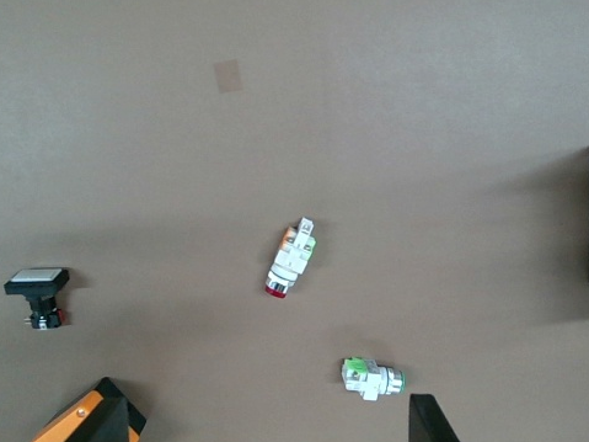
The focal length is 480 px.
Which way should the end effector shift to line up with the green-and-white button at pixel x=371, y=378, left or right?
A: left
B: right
B
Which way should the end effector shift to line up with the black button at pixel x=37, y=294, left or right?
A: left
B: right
A
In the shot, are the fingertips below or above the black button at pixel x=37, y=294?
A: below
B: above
A
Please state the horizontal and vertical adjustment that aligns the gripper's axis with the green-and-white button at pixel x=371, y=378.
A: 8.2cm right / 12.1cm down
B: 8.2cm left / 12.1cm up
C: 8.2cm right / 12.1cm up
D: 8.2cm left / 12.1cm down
A
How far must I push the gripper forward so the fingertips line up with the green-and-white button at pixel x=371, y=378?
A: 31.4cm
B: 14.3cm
A
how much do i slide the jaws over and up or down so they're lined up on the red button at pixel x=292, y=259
0.1cm right / 0.5cm up
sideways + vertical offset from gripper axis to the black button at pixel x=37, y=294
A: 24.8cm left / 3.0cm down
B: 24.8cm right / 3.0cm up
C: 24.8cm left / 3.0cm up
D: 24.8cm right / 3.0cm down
A
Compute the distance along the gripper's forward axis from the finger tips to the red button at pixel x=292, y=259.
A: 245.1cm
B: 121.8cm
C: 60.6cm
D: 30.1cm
D
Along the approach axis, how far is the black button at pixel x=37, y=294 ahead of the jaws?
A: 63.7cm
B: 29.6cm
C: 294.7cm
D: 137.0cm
B
